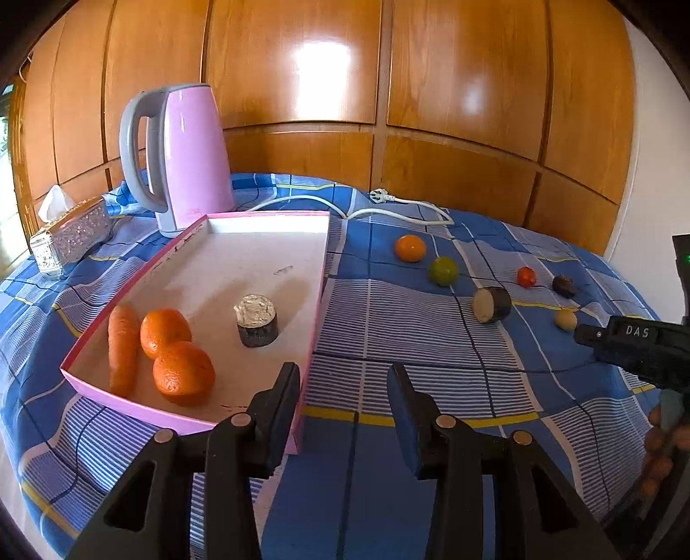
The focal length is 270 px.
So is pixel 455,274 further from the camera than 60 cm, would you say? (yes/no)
no

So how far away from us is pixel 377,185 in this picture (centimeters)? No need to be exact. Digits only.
52

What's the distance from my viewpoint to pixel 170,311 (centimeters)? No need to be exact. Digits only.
15

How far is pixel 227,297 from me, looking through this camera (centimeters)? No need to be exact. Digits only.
23

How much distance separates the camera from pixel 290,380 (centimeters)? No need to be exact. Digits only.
10

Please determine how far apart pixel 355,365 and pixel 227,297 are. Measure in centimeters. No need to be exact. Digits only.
13

